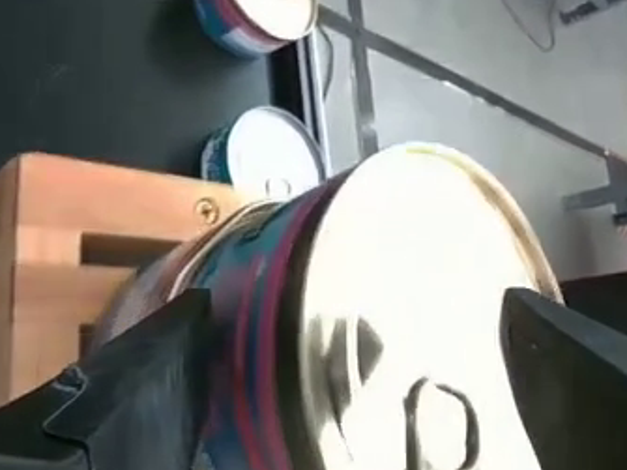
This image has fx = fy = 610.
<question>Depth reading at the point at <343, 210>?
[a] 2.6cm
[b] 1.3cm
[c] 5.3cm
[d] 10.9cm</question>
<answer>d</answer>
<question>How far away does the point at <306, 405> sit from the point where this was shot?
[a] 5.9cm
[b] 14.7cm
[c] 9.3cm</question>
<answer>c</answer>
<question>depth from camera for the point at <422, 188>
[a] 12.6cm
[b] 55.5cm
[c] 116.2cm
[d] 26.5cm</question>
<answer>a</answer>
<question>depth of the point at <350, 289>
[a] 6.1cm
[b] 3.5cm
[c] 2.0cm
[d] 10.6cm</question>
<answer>d</answer>
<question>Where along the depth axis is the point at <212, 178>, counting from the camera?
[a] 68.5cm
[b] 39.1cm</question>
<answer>b</answer>
